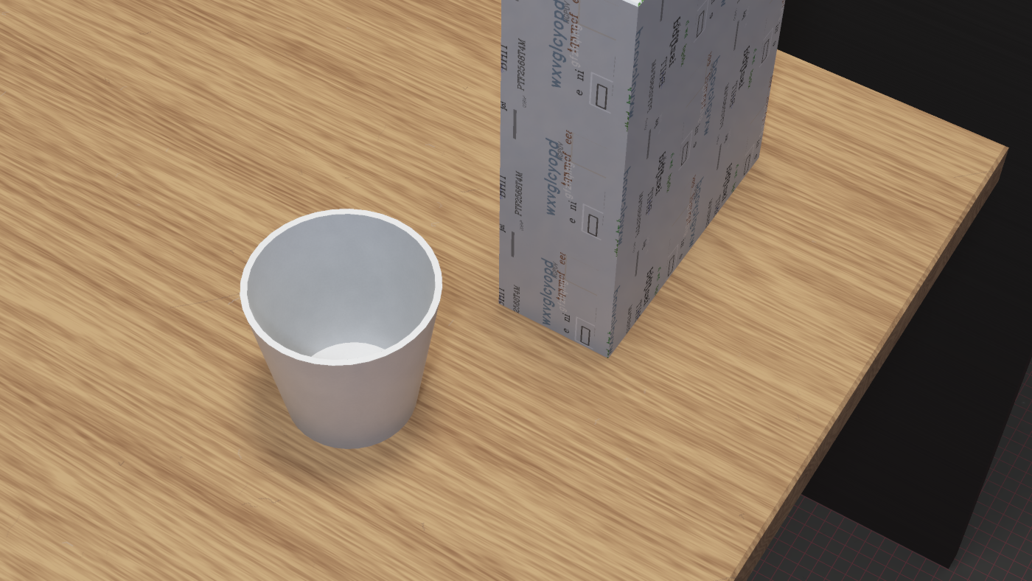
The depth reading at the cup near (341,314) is 87.1 centimeters.
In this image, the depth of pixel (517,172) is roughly 82.3 centimeters.
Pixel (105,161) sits 96.0 centimeters from the camera.
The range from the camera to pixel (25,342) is 88.6 centimeters.
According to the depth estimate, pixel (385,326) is 87.1 centimeters from the camera.
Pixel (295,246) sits 83.4 centimeters from the camera.
